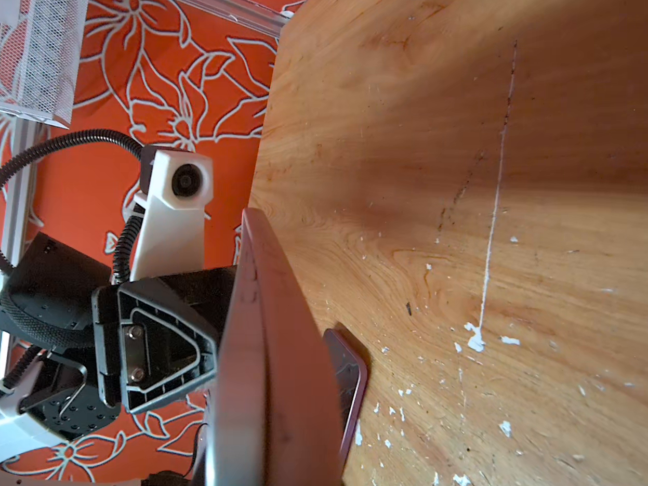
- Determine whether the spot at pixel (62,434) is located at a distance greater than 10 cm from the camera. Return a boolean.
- True
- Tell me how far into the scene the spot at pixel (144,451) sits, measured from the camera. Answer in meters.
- Approximately 0.748 m.
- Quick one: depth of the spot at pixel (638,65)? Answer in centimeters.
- Close to 18.3 cm.
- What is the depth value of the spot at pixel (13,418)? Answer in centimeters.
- Looks like 23.7 cm.
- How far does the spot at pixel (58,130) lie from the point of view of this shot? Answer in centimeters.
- Depth: 56.8 cm.
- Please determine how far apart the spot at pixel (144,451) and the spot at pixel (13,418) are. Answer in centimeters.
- 62.4 cm or so.
